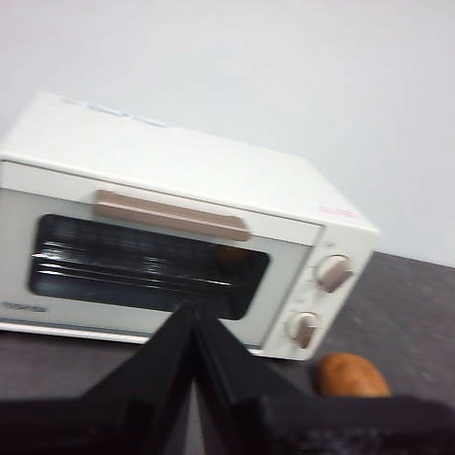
Assuming grippers parked at each side edge of the image and the closer one picks things up, will the left gripper pick up the potato?

no

To extend this photo's scene beyond the gripper, continuing away from the potato, should I add canvas on the right or left edge?

left

